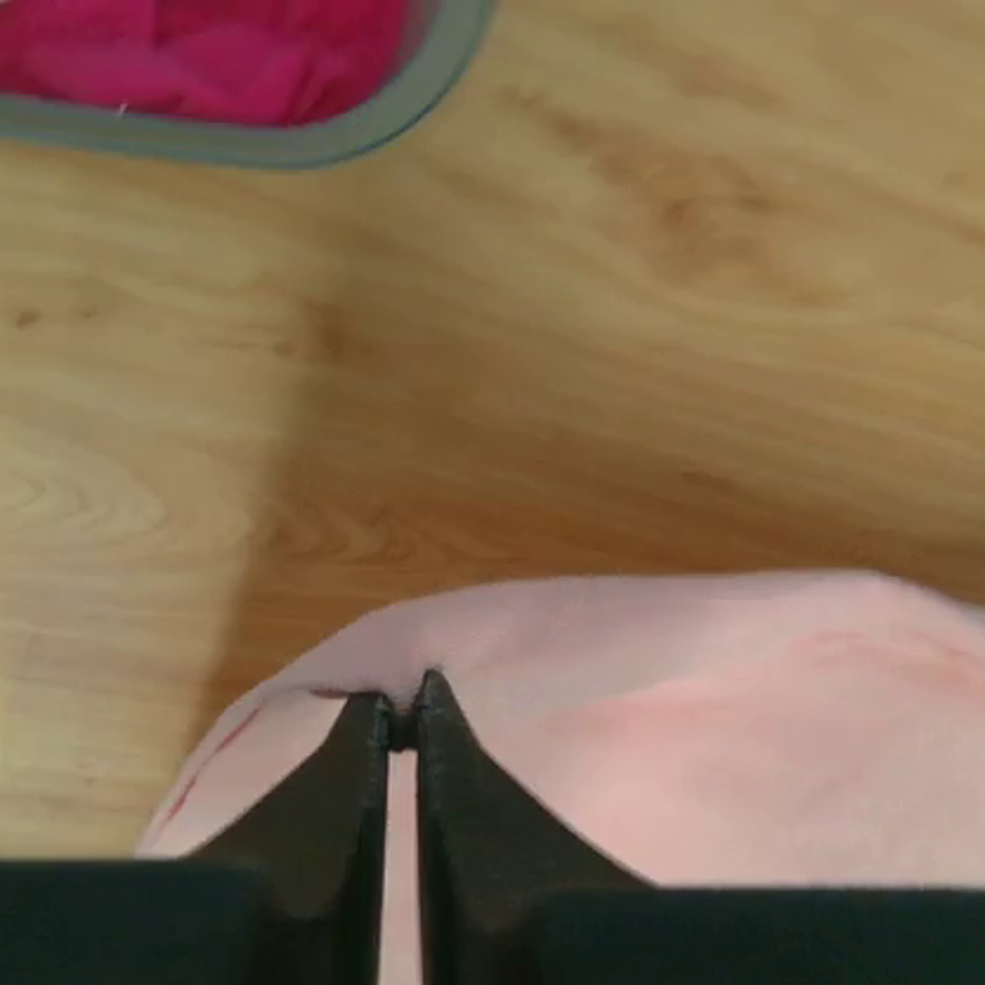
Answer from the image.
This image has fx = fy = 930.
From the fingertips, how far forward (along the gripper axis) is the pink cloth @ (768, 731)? about 13.2 centimetres
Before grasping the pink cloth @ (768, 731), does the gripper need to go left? no
